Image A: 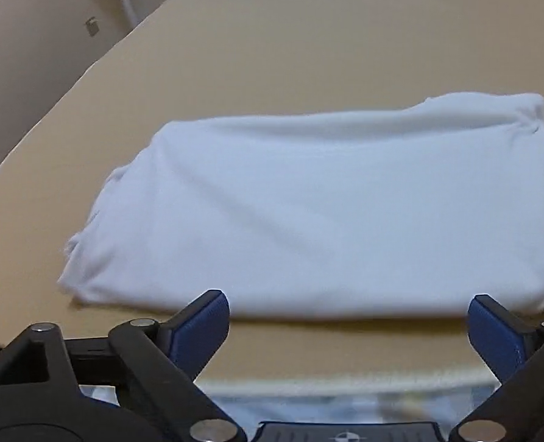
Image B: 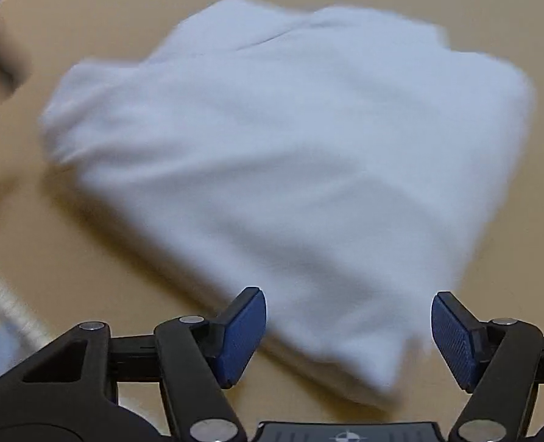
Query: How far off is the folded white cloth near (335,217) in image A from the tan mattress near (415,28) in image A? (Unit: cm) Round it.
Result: 48
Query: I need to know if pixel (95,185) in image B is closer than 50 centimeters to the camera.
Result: Yes
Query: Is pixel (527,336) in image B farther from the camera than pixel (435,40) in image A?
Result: No
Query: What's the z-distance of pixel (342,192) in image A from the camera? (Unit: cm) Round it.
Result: 42
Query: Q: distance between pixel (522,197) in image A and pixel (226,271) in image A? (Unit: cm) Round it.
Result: 27
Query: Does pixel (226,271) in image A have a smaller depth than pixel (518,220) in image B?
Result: No
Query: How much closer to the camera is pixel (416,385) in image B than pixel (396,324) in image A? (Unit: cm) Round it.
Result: 14
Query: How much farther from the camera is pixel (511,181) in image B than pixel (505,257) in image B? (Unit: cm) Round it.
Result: 4
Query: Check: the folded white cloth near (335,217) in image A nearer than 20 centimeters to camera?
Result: No
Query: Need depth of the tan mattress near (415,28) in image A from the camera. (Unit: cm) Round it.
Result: 70
